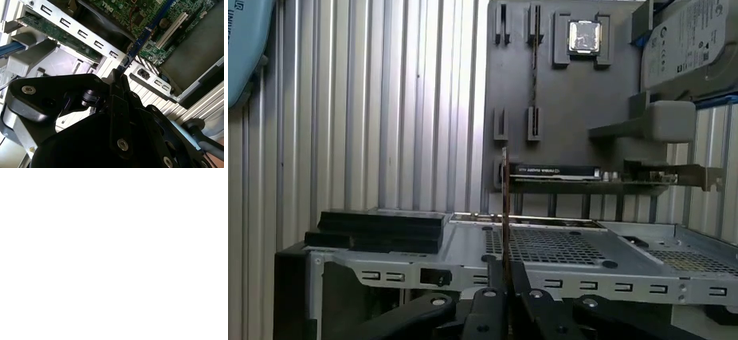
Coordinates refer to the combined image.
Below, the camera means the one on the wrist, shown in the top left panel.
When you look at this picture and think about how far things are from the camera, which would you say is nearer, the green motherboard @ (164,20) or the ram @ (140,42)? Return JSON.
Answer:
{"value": "ram"}
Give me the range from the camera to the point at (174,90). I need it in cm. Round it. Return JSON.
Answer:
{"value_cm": 26}
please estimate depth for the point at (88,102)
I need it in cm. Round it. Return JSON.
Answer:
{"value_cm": 10}
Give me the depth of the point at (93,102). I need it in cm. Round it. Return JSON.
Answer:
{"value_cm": 11}
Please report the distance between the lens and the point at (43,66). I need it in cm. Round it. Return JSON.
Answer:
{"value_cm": 36}
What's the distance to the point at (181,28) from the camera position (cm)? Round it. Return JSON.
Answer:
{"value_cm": 30}
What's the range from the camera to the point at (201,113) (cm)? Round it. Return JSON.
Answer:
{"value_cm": 45}
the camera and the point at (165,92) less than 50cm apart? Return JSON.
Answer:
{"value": true}
